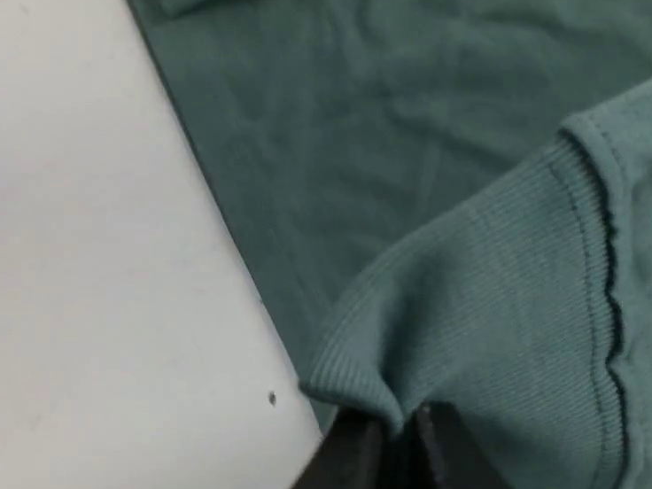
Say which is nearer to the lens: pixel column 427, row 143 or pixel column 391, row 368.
Pixel column 391, row 368.
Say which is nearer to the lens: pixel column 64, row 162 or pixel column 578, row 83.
Pixel column 578, row 83.
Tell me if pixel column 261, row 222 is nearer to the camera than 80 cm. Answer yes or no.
Yes.
